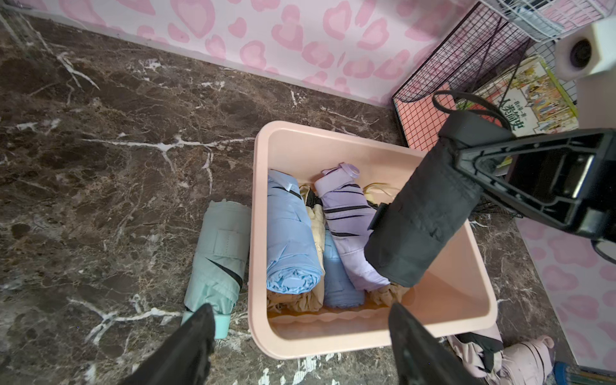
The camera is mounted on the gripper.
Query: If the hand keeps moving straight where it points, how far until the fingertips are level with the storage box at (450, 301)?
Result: Roughly 13.2 centimetres
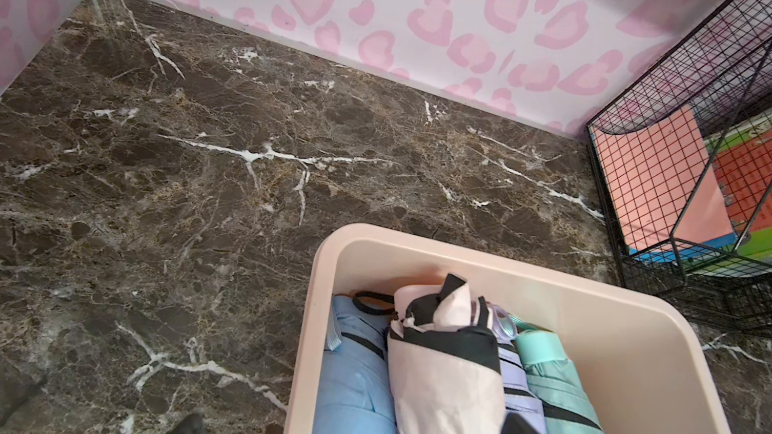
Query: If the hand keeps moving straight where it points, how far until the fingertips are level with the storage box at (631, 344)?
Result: Roughly 16.0 centimetres
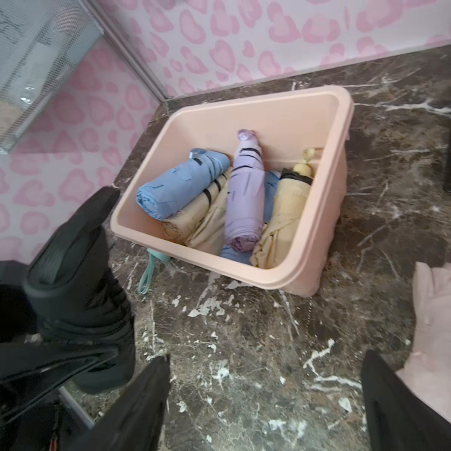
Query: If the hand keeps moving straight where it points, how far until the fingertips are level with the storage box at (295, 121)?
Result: Roughly 28.6 centimetres
